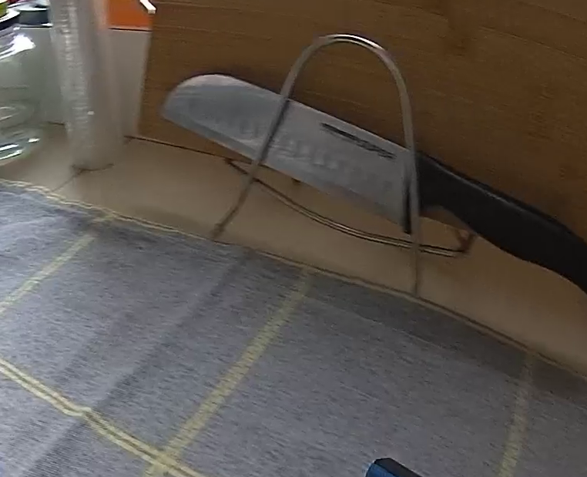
### How much distance separates the camera from the grey checked mat at <202, 354>?
approximately 11.9 inches

### distance from the spot at pixel <448, 287> to the grey checked mat at <202, 354>?
approximately 6.5 inches

### Report the depth difference of the spot at pixel <547, 186> with respect to the spot at pixel <74, 438>.
approximately 2.2 inches

### Estimate how far from the lens the spot at pixel <31, 15> is.
approximately 19.4 inches

